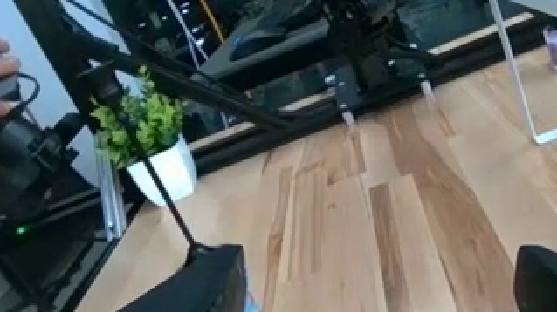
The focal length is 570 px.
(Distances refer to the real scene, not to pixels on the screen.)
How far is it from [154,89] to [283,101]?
24.7 centimetres

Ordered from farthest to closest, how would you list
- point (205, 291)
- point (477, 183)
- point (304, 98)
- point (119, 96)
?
point (304, 98) > point (119, 96) > point (477, 183) > point (205, 291)

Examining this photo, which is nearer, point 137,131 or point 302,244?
point 302,244

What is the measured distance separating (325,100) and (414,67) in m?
0.13

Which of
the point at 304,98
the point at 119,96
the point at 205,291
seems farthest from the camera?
the point at 304,98

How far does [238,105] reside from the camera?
76.9 centimetres

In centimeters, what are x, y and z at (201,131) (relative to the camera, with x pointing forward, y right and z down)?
(85.3, -11.0, -3.5)

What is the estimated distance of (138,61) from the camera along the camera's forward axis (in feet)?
2.45

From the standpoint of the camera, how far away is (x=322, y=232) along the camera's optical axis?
511 mm

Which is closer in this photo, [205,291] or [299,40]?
[205,291]

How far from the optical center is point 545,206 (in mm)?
397

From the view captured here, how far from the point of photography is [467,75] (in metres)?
0.71

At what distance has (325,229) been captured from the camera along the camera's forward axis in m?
0.52

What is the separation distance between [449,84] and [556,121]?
21.9 centimetres

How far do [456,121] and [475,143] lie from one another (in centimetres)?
7.2

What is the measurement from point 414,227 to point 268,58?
0.66 meters

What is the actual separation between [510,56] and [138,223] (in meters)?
0.51

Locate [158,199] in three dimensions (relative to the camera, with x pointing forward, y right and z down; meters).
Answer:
(0.758, -0.154, 0.057)

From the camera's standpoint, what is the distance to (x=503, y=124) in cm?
54.7

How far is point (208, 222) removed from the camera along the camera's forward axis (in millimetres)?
647

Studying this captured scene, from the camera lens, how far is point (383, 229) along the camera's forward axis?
471 mm

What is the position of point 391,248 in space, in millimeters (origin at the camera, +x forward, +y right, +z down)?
(438, 90, 73)

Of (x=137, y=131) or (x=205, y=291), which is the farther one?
(x=137, y=131)
